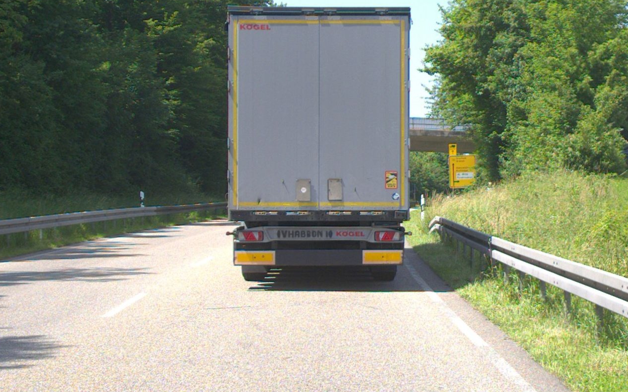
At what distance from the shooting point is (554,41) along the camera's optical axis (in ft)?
237

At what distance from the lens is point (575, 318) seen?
671 inches

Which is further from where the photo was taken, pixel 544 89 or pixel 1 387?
pixel 544 89

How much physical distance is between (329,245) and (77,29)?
130 feet

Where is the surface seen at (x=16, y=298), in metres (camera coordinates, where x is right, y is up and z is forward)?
(-3.89, -1.33, 22.18)

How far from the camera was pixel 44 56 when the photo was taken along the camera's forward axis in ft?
197

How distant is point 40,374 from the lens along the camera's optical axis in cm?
1335

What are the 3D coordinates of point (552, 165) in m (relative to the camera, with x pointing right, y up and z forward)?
(9.34, 1.18, 66.31)

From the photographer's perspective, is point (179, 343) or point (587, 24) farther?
point (587, 24)

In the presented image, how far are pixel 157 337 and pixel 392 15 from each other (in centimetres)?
789

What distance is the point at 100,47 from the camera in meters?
68.1

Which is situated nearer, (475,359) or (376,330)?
(475,359)

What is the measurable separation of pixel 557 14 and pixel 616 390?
2496 inches

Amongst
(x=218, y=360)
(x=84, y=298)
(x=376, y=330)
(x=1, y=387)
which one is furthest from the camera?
(x=84, y=298)

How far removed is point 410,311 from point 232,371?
6.84m

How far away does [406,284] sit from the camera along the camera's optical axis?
25520mm

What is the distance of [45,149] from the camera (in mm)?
61726

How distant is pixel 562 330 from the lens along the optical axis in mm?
16507

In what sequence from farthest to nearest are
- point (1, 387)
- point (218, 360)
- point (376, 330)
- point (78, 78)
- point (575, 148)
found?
point (78, 78) → point (575, 148) → point (376, 330) → point (218, 360) → point (1, 387)

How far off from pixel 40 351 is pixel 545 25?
6155 centimetres

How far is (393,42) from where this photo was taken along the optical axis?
2302cm

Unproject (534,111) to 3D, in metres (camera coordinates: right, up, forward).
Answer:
(9.64, 3.67, 74.20)

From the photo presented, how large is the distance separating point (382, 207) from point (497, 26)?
54.0 meters
